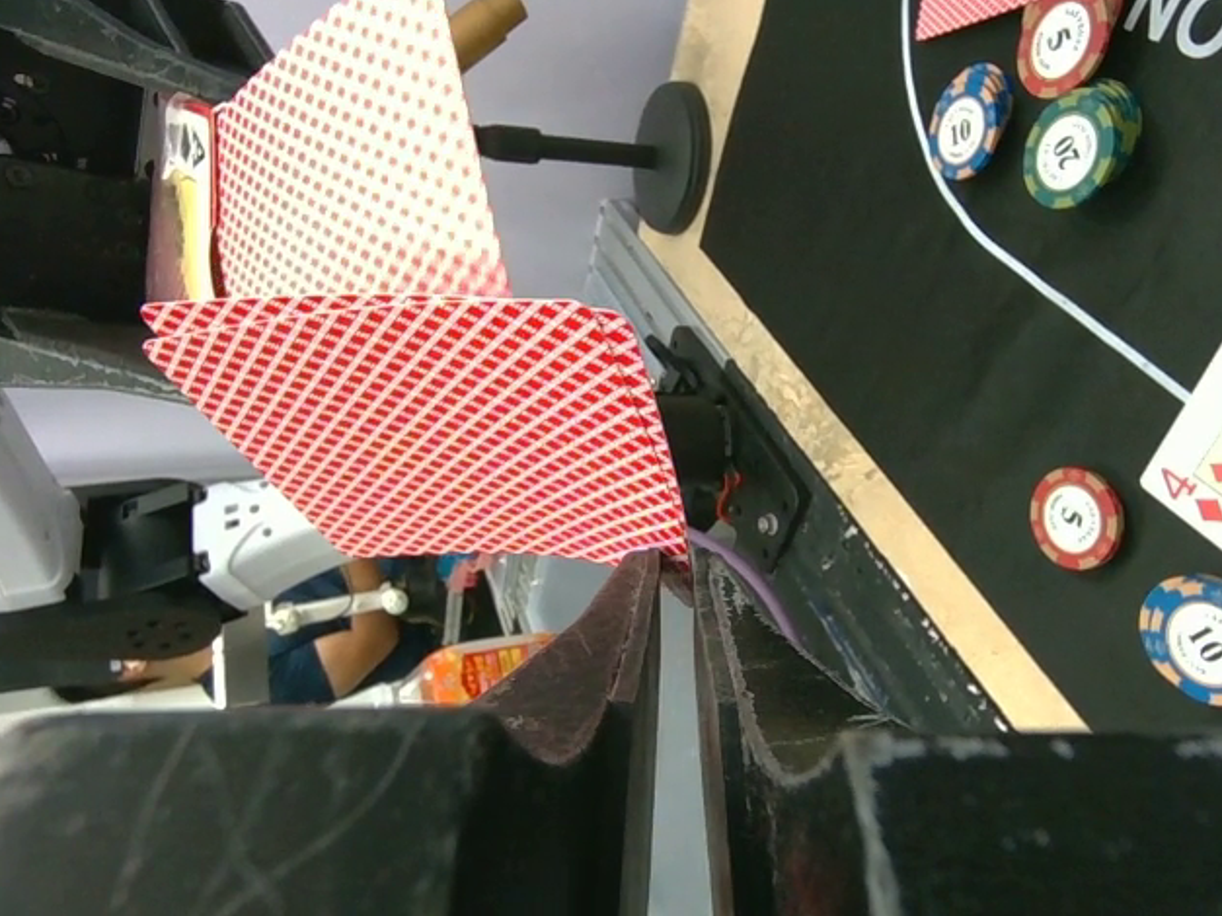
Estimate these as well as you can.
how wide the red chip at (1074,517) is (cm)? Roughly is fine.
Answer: Edge to edge, the red chip at (1074,517) spans 4 centimeters.
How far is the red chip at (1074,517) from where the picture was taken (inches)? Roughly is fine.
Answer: The depth of the red chip at (1074,517) is 13 inches.
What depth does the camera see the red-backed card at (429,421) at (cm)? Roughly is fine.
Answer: Relative to the camera, the red-backed card at (429,421) sits at a depth of 14 centimeters.
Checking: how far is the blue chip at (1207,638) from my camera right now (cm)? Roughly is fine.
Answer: The blue chip at (1207,638) sits 28 centimeters from the camera.
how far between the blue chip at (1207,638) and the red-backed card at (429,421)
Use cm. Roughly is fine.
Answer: A string stretched from the blue chip at (1207,638) to the red-backed card at (429,421) would measure 26 centimeters.
